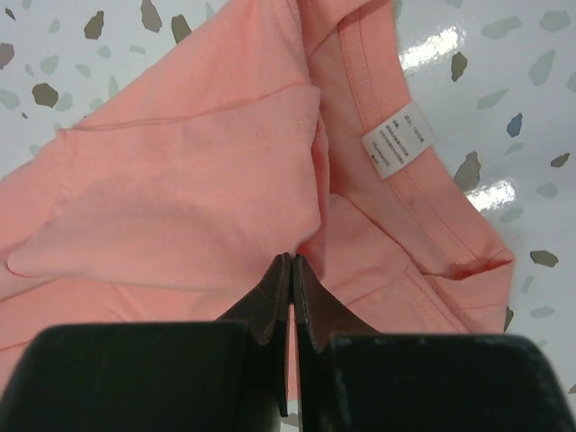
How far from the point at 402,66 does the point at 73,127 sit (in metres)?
0.215

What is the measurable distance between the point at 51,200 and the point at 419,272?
0.257 m

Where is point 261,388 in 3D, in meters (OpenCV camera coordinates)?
(-0.005, 0.025, 0.053)

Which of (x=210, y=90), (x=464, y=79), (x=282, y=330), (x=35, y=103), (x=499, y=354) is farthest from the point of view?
(x=35, y=103)

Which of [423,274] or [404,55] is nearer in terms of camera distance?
[404,55]

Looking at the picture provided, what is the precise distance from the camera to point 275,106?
18.2 cm

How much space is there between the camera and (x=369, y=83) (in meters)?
0.187

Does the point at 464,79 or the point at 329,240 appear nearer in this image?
the point at 464,79

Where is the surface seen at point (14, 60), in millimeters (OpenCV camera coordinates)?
(-191, -110, 239)

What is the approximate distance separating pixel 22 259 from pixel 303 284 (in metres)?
0.249

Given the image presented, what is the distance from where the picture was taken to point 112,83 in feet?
0.739

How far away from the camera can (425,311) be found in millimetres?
202

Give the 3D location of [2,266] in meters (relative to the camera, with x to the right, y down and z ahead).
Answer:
(-0.225, 0.035, 0.269)

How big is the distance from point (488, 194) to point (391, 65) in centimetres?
8.5

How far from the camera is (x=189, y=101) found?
206 mm

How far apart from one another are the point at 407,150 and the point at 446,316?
0.094 metres

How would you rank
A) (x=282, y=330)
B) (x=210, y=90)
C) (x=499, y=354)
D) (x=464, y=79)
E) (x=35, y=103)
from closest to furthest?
(x=499, y=354) < (x=282, y=330) < (x=464, y=79) < (x=210, y=90) < (x=35, y=103)

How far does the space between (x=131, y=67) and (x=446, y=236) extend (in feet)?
0.707

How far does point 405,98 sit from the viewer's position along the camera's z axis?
0.186 meters

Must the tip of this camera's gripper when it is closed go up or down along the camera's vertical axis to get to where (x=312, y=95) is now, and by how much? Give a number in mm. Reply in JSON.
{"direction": "up", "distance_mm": 79}

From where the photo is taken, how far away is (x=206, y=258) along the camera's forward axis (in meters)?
0.208

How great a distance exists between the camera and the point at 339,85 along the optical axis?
192mm

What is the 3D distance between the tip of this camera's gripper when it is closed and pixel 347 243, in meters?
0.067

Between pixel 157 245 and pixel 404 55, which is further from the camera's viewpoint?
pixel 157 245

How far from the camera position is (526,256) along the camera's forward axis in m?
0.191

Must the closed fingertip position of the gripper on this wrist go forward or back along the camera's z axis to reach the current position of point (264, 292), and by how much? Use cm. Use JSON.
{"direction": "back", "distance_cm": 4.9}

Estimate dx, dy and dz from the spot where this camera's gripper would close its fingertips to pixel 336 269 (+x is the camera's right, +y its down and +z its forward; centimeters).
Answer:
(2.6, 1.1, 6.1)
